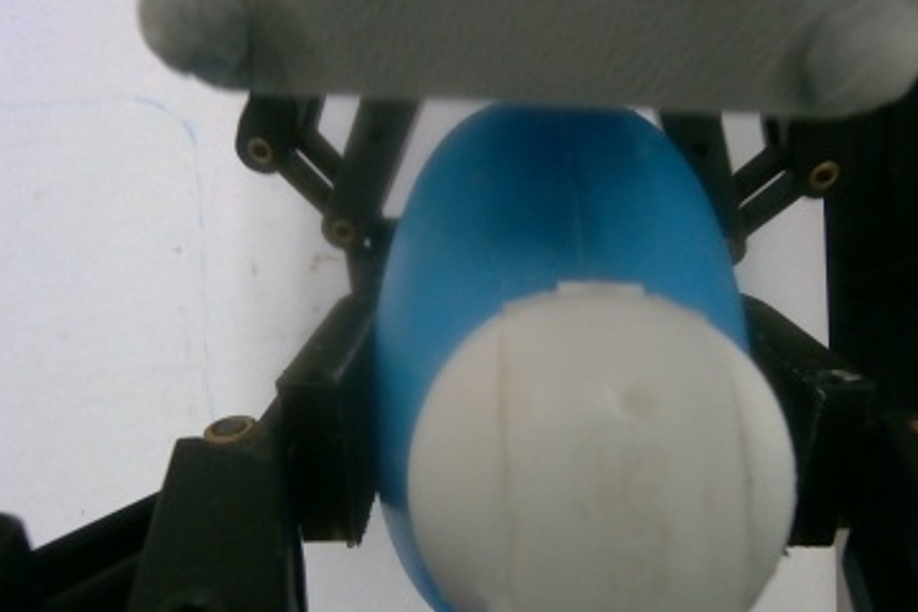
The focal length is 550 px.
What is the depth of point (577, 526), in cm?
5.4
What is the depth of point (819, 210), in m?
0.257
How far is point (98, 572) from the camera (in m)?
0.065
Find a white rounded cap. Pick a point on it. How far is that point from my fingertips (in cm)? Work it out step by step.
Where the fingertips would meet: pixel (542, 337), depth ~ 11.2 cm
White rounded cap: pixel (603, 478), depth ~ 5.5 cm
Forward = object depth - fingertip depth = 5.5 - 11.2 = -5.7 cm
Right of the fingertips ~ 0.1 cm
Down from the fingertips ~ 1.1 cm
Straight-line distance = sqrt(forward**2 + right**2 + down**2) = sqrt((-5.7)**2 + 0.1**2 + 1.1**2) = 5.8 cm
